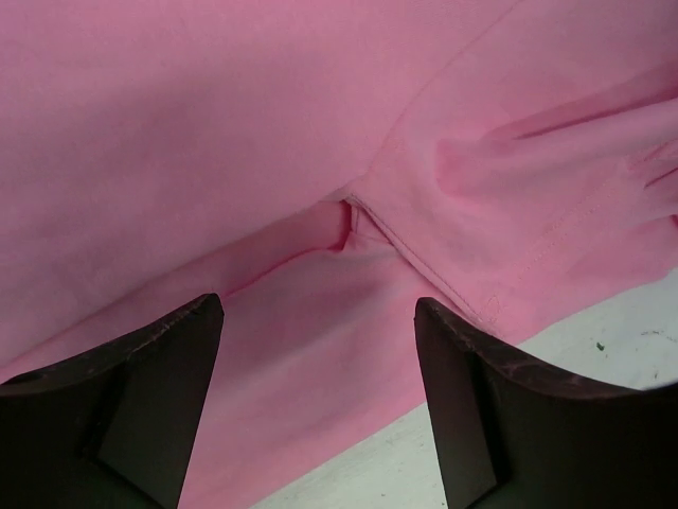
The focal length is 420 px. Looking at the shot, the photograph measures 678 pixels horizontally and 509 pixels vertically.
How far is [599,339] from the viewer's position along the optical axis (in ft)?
0.79

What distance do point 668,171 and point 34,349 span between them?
0.29 m

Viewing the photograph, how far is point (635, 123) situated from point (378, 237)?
4.49 inches

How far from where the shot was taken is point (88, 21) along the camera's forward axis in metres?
0.12

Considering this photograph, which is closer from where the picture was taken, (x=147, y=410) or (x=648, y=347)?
(x=147, y=410)

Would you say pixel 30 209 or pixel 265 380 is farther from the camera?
pixel 265 380

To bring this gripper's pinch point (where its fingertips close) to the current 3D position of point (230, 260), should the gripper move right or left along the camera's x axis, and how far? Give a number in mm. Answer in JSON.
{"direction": "left", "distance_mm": 32}

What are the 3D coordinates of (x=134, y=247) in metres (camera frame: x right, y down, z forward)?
(-0.068, -0.004, 0.144)

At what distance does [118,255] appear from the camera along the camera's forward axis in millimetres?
143

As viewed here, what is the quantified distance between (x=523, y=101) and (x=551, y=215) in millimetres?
56

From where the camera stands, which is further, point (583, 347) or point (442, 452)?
point (583, 347)

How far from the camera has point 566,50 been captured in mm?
173

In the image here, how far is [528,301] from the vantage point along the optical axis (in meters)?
0.21

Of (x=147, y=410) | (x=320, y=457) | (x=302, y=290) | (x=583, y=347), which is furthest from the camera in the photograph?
(x=583, y=347)

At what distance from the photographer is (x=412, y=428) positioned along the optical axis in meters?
0.21

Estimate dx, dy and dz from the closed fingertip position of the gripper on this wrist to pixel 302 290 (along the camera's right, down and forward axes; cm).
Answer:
(-0.6, -0.4, 1.7)

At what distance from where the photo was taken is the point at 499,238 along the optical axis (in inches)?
7.43

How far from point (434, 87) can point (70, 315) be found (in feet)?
0.51

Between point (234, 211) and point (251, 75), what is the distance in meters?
0.05

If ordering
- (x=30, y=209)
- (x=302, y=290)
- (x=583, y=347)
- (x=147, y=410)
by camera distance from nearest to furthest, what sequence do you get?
(x=147, y=410)
(x=30, y=209)
(x=302, y=290)
(x=583, y=347)

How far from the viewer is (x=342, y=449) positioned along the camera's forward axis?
0.20 meters

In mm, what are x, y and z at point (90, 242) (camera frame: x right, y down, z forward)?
(-80, -5, 138)

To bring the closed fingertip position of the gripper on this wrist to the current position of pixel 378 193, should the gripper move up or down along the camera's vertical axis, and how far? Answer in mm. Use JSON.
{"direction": "up", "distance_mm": 42}

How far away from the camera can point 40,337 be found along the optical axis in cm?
14.1

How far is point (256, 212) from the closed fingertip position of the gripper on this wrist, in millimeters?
40

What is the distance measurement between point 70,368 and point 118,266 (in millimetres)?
68

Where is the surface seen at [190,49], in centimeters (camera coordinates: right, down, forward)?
(-4.5, -6.7, 13.2)
